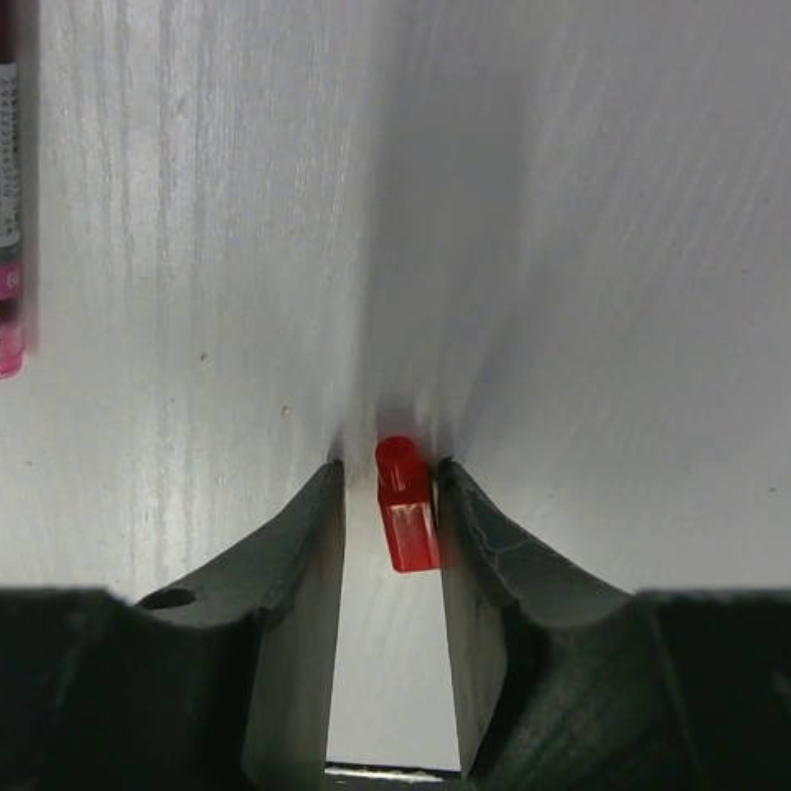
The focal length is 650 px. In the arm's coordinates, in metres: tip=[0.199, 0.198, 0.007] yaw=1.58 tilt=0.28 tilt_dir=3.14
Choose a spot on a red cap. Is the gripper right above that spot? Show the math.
Red cap: pixel (404, 482)
Spot straight below the gripper: (390, 470)
Offset right in the image ≈ 0.003 m
Offset up in the image ≈ 0.001 m
Image right, in the arm's axes = (cos(yaw), sin(yaw)) = (cos(1.58), sin(1.58)) = (-0.009, 1.000)
Image up, in the arm's axes = (-sin(yaw), cos(yaw)) = (-1.000, -0.009)
Move = offset right * image right + offset up * image up = 0.003 * (-0.009, 1.000) + 0.001 * (-1.000, -0.009) = (-0.001, 0.003) m
Goal = tip + move = (0.199, 0.198) + (-0.001, 0.003) = (0.198, 0.201) m
Length of the move = sqrt((-0.001)^2 + 0.003^2) = 0.003 m
Lined up (within 0.02 m)? 0.003 < 0.02, so yes
